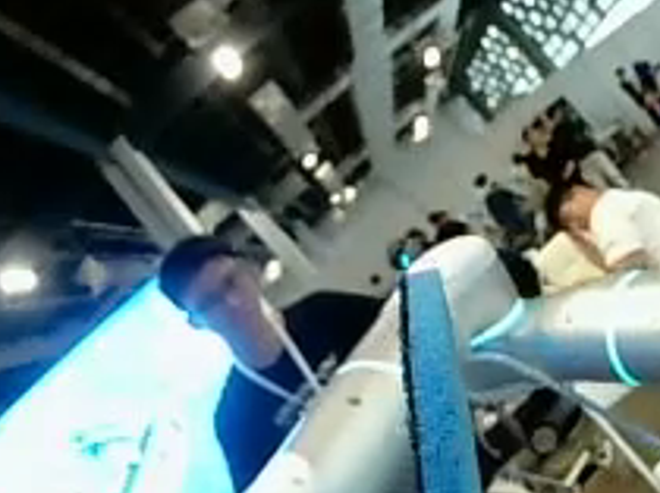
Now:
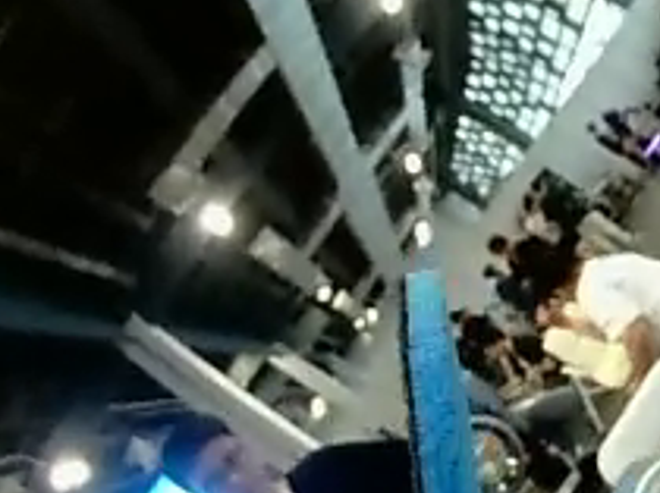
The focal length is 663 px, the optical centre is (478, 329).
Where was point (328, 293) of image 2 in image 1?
[313, 161]
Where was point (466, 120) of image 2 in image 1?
[495, 31]
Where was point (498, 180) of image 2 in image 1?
[509, 97]
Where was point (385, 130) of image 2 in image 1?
[413, 19]
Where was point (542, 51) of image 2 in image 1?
out of view
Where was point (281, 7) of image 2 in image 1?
out of view
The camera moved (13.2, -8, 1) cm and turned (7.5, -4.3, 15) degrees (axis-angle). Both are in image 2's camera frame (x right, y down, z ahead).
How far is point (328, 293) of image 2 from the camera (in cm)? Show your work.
Match in image 1: (313, 161)
Lens distortion: too large to triangulate
Estimated depth ~ 775.1 cm
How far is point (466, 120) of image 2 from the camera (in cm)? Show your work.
Match in image 1: (495, 31)
Lens distortion: too large to triangulate
Estimated depth ~ 794.4 cm
